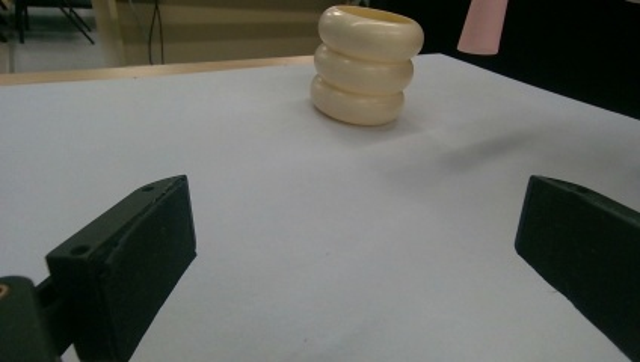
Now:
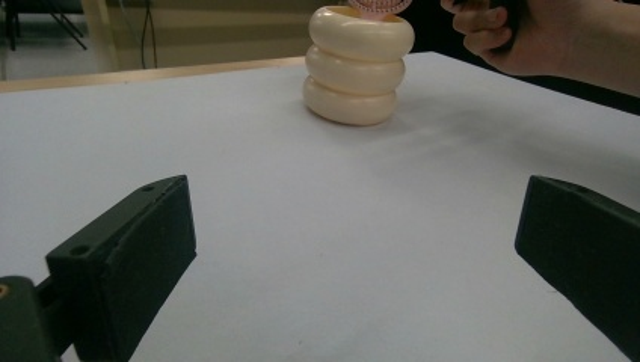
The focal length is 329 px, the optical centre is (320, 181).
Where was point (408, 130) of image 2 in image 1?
[415, 131]
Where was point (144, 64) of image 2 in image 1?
[151, 59]
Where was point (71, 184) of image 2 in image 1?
[80, 178]
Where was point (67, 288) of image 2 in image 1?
on the gripper
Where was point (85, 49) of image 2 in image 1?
[92, 43]
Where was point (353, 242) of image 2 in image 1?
[359, 242]
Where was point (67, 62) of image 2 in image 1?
[74, 56]
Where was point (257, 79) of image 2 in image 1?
[264, 77]
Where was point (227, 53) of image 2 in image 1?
[233, 50]
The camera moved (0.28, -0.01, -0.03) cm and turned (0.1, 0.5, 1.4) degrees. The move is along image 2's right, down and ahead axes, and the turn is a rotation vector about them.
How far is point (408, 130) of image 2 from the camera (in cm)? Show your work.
In image 1: (415, 131)
Lens distortion: small
With the camera's turn undone = (415, 131) rotated by (-0.1, -0.5, -1.4) degrees = (411, 129)
Shift in x = 411 - 408 = 3 px, too small to triangulate
Depth ≈ 34.8 cm
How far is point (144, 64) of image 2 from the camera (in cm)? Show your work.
In image 1: (151, 59)
Lens distortion: small
With the camera's turn undone = (151, 59) rotated by (-0.1, -0.5, -1.4) degrees = (145, 63)
Shift in x = 145 - 144 = 1 px, too small to triangulate
Depth ≈ 137.8 cm
